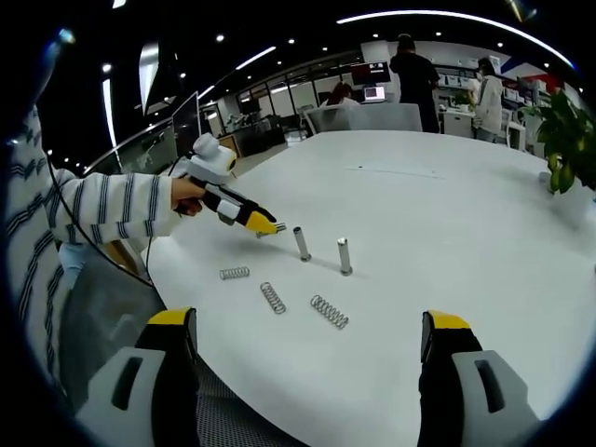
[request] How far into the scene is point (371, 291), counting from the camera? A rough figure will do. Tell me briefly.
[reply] Somewhere near 0.23m.
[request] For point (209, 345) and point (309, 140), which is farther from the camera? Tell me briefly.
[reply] Probably point (309, 140).
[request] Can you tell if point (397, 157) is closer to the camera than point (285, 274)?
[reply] Nope.
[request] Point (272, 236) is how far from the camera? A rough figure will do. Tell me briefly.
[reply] About 0.38m.
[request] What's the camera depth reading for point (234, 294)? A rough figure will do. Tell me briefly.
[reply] It's about 0.28m away.
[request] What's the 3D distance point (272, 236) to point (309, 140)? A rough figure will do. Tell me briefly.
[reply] Roughly 0.86m.
